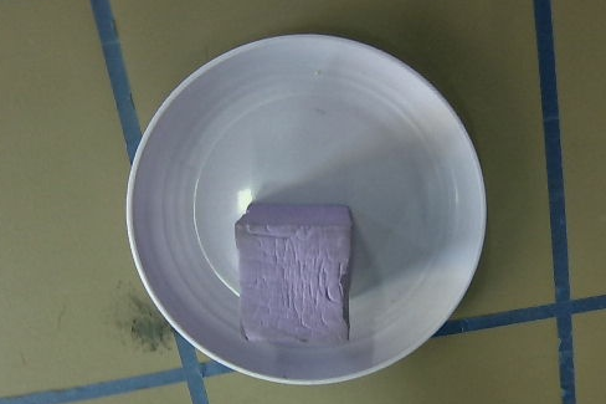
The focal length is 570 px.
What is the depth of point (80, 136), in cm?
32.4
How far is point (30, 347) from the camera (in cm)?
35.2
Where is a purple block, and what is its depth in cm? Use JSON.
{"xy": [294, 247], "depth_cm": 30.9}
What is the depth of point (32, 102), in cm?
31.8
